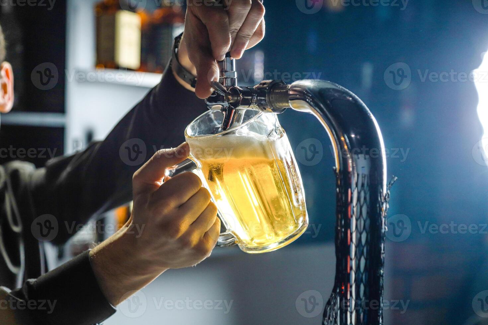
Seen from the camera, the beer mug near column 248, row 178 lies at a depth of 64.6 cm.
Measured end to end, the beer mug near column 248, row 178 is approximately 15.5 cm.
